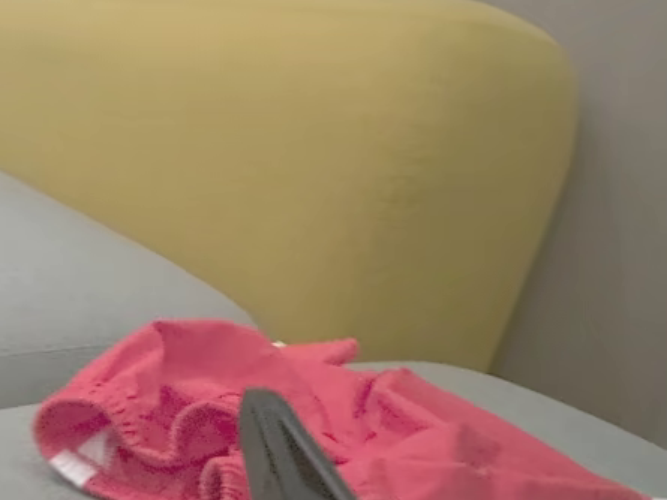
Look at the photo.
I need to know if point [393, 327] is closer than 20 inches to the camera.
nope
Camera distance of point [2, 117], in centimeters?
about 129.8 centimeters
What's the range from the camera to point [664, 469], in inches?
about 22.4 inches
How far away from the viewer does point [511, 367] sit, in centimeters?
about 100.6 centimeters
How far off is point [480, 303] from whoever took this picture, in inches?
about 36.3 inches
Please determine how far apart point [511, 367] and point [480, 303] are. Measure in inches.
about 5.2 inches
